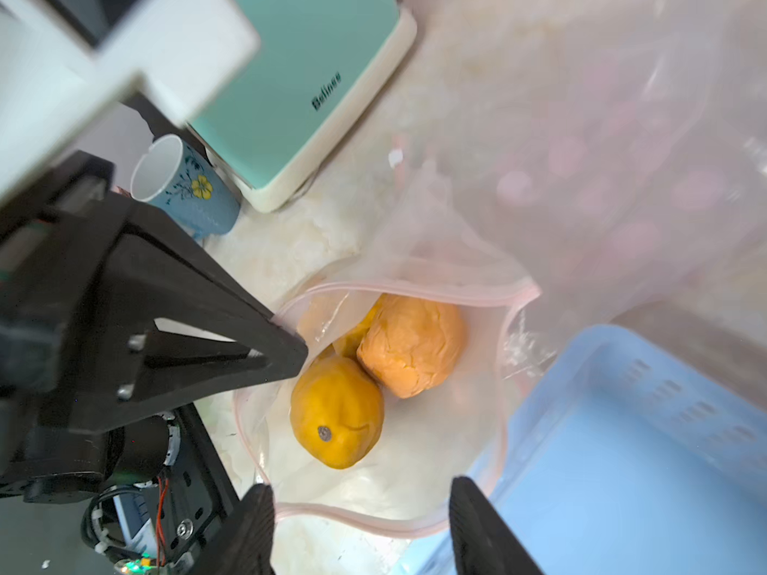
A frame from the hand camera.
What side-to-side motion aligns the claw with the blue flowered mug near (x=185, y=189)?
left by 0.194 m
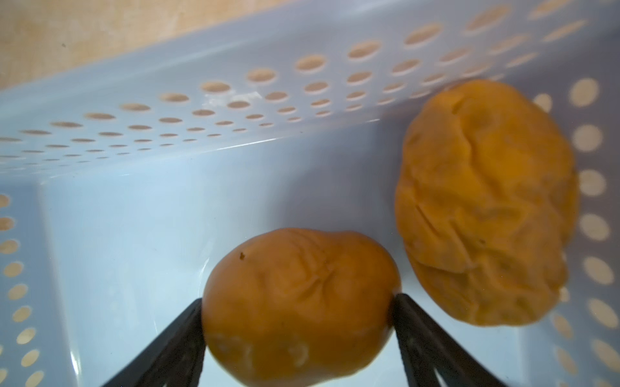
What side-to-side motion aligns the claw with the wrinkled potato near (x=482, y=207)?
right by 0.059 m
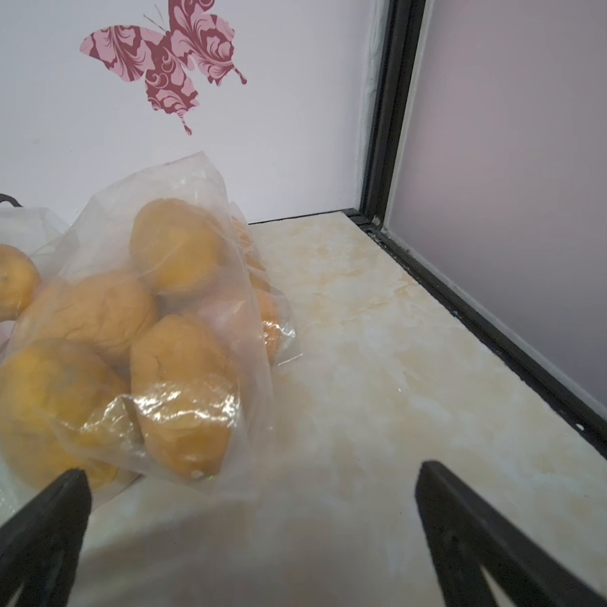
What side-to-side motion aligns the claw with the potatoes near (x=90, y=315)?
left by 0.099 m
